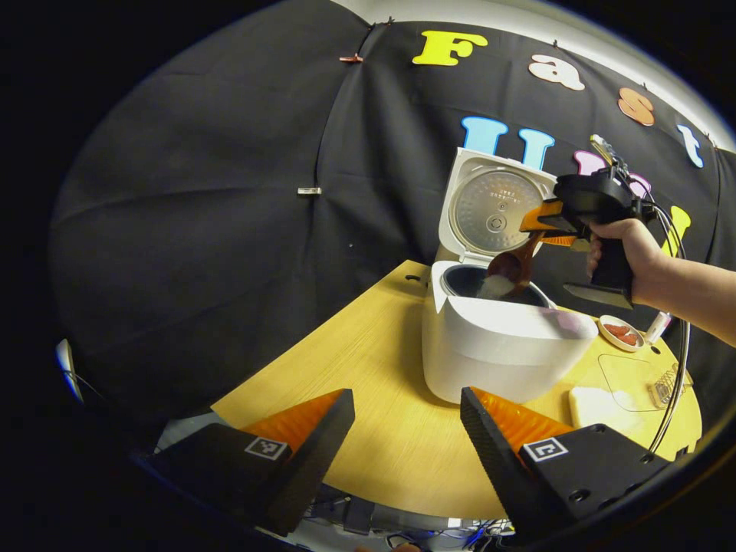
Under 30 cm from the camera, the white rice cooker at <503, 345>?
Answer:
Yes.
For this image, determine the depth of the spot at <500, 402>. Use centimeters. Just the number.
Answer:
10.5
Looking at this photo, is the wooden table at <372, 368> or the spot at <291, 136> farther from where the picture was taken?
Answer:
spot at <291, 136>
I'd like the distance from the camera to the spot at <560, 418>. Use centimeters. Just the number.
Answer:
25.5
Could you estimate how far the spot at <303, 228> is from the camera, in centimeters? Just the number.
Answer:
93.4
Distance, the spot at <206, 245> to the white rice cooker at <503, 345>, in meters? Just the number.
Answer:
0.761
